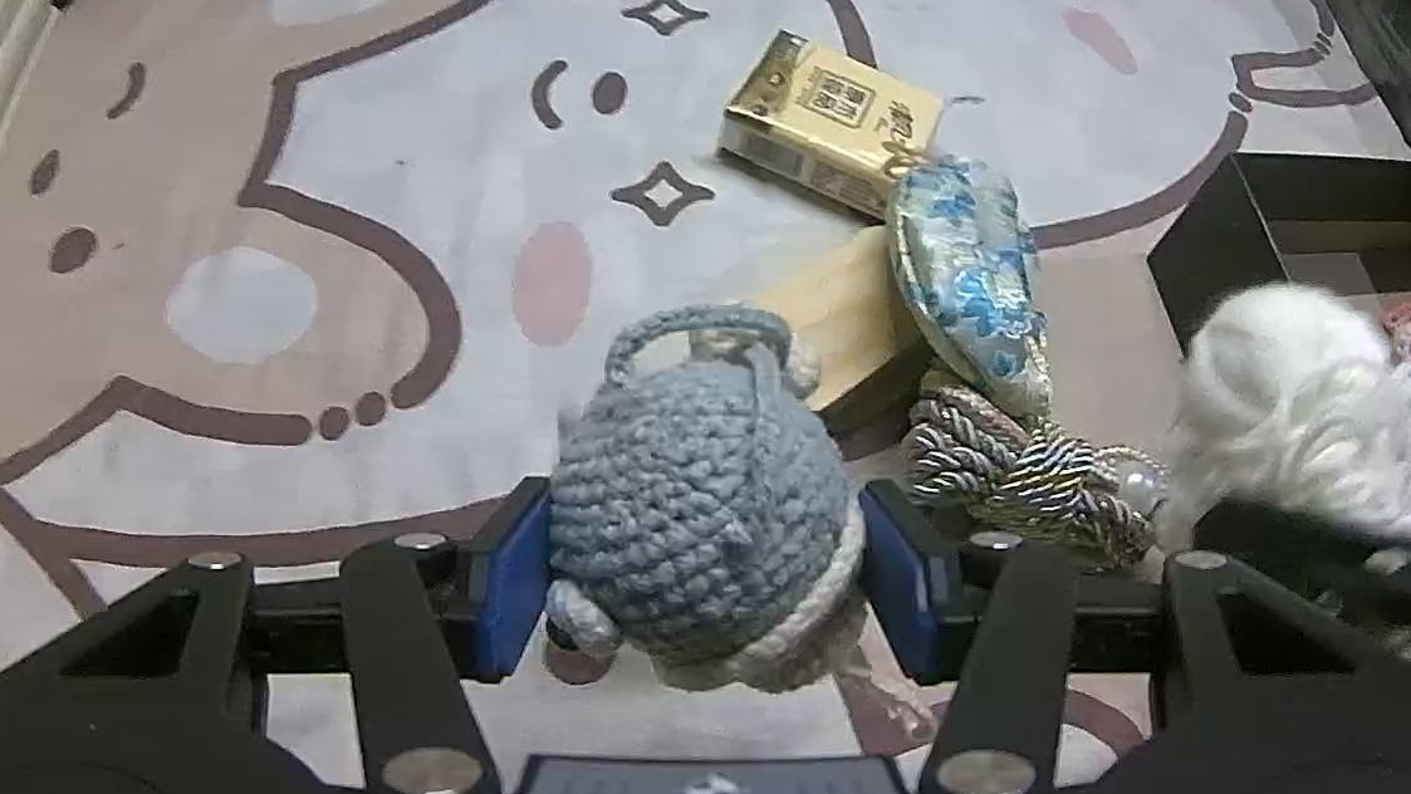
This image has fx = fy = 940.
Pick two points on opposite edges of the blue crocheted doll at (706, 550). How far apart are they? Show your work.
Physical size ≈ 6.0 cm
Opposite edges: (704, 688), (711, 307)
Apparent size = √((711 − 704)² + (688 − 307)²) = 381 px
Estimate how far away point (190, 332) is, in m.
0.310
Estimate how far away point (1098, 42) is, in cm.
43.8
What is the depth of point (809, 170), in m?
0.354
